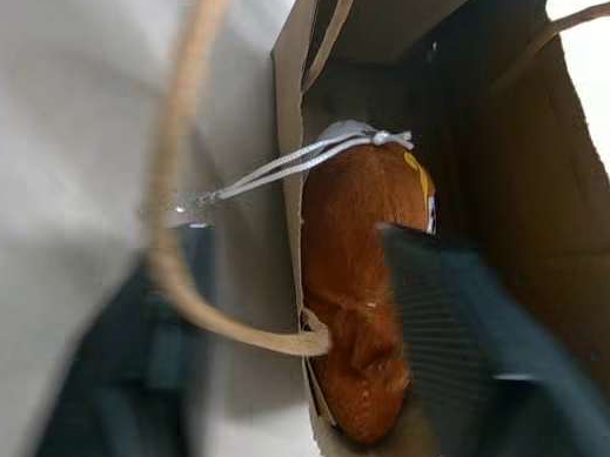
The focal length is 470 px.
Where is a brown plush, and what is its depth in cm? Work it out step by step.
Location: (368, 186)
Edge pixels: (337, 423), (375, 146)
Span in pixels = √((375 − 337)² + (423 − 146)²) = 280 px
True span ≈ 9.3 cm
Depth = focal length × true span / span in pixels = 470 × 9.3 / 280 = 15.6 cm
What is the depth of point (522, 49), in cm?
17.0
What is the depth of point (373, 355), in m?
0.148
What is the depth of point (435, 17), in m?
0.188
